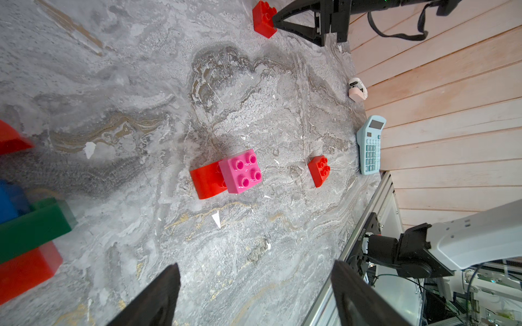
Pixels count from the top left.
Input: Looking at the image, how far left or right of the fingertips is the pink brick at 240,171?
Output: 1.5 cm to the left, more or less.
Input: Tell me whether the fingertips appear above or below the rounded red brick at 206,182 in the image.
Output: In the image, the fingertips are below the rounded red brick at 206,182.
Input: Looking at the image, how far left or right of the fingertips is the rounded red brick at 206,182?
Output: 5.2 cm to the left, more or less.
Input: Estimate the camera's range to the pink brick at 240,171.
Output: The depth is 17.0 cm.
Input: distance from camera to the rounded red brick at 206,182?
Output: Approximately 19.0 cm.
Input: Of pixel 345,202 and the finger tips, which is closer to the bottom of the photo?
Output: The finger tips are closer to the bottom edge than pixel 345,202.
